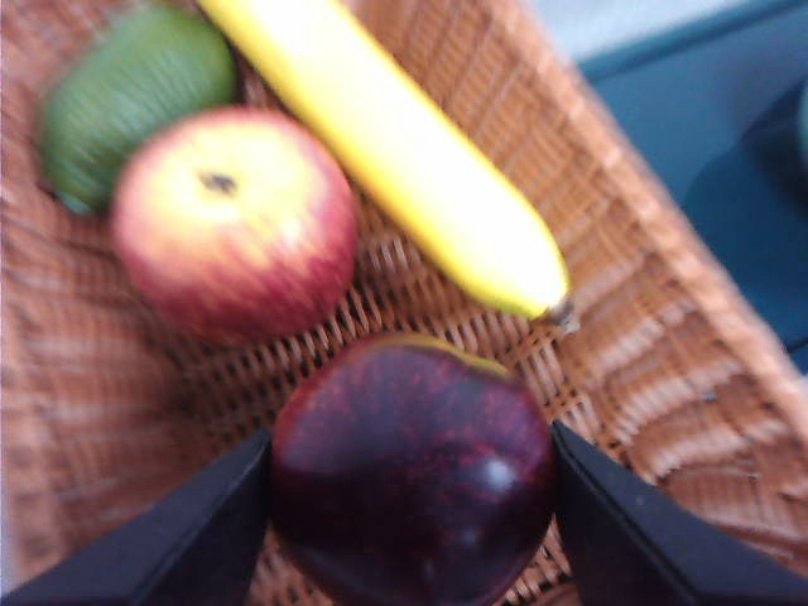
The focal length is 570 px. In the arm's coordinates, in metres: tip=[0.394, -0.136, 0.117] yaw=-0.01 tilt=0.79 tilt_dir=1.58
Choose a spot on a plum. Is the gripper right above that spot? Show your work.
Plum: at (410, 474)
Where the gripper would land: (417, 441)
Gap right in the image ≈ -0.001 m
Gap up in the image ≈ -0.011 m
Image right, in the arm's axes = (cos(yaw), sin(yaw)) = (cos(-0.01), sin(-0.01)) = (1.000, -0.010)
Image up, in the arm's axes = (-sin(yaw), cos(yaw)) = (0.010, 1.000)
Move = gap right × image right + gap up × image up = -0.001 × (1.000, -0.010) + (-0.011) × (0.010, 1.000) = (-0.001, -0.011) m
Target = tip + move = (0.394, -0.136) + (-0.001, -0.011) = (0.393, -0.147) m
Distance to move = √((-0.001)² + (-0.011)²) = 0.011 m
Lined up (within 0.02 m)? 0.011 < 0.02, so yes
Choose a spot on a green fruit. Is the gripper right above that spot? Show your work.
Green fruit: at (133, 95)
Where the gripper would land: (417, 441)
Gap right in the image ≈ -0.092 m
Gap up in the image ≈ 0.116 m
Image right, in the arm's axes = (cos(yaw), sin(yaw)) = (cos(-0.01), sin(-0.01)) = (1.000, -0.010)
Image up, in the arm's axes = (-sin(yaw), cos(yaw)) = (0.010, 1.000)
Move = gap right × image right + gap up × image up = -0.092 × (1.000, -0.010) + 0.116 × (0.010, 1.000) = (-0.091, 0.117) m
Target = tip + move = (0.394, -0.136) + (-0.091, 0.117) = (0.303, -0.019) m
Distance to move = √((-0.091)² + 0.117²) = 0.148 m
Lined up (within 0.02 m)? 0.148 ≥ 0.02, so no
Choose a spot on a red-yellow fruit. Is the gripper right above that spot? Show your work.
Red-yellow fruit: at (234, 221)
Where the gripper would land: (417, 441)
Gap right in the image ≈ -0.049 m
Gap up in the image ≈ 0.060 m
Image right, in the arm's axes = (cos(yaw), sin(yaw)) = (cos(-0.01), sin(-0.01)) = (1.000, -0.010)
Image up, in the arm's axes = (-sin(yaw), cos(yaw)) = (0.010, 1.000)
Move = gap right × image right + gap up × image up = -0.049 × (1.000, -0.010) + 0.060 × (0.010, 1.000) = (-0.048, 0.060) m
Target = tip + move = (0.394, -0.136) + (-0.048, 0.060) = (0.346, -0.076) m
Distance to move = √((-0.048)² + 0.060²) = 0.077 m
Lined up (within 0.02 m)? 0.077 ≥ 0.02, so no
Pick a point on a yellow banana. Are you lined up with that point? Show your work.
Yellow banana: at (404, 166)
Where the gripper would land: (417, 441)
Gap right in the image ≈ -0.004 m
Gap up in the image ≈ 0.099 m
Image right, in the arm's axes = (cos(yaw), sin(yaw)) = (cos(-0.01), sin(-0.01)) = (1.000, -0.010)
Image up, in the arm's axes = (-sin(yaw), cos(yaw)) = (0.010, 1.000)
Move = gap right × image right + gap up × image up = -0.004 × (1.000, -0.010) + 0.099 × (0.010, 1.000) = (-0.003, 0.099) m
Target = tip + move = (0.394, -0.136) + (-0.003, 0.099) = (0.391, -0.037) m
Distance to move = √((-0.003)² + 0.099²) = 0.099 m
Lined up (within 0.02 m)? 0.099 ≥ 0.02, so no
